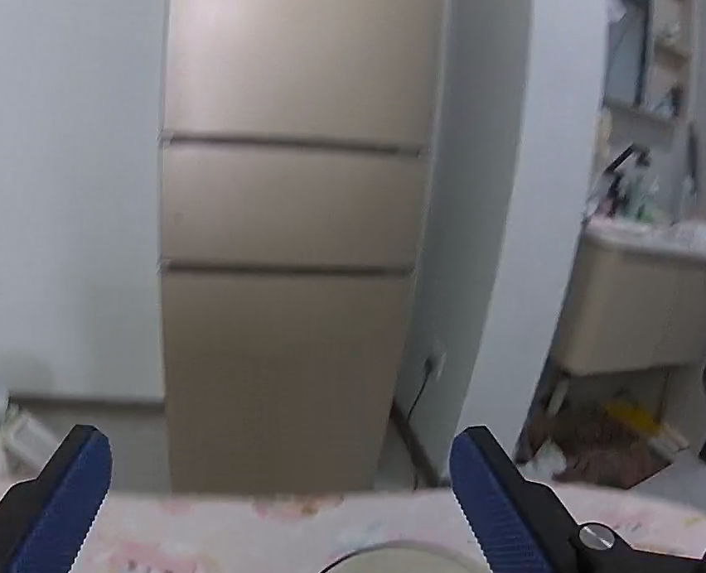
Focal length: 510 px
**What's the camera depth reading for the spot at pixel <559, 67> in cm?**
106

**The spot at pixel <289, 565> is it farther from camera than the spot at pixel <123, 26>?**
No

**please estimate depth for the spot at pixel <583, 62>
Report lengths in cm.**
107

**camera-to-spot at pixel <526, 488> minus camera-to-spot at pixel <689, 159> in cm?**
-167

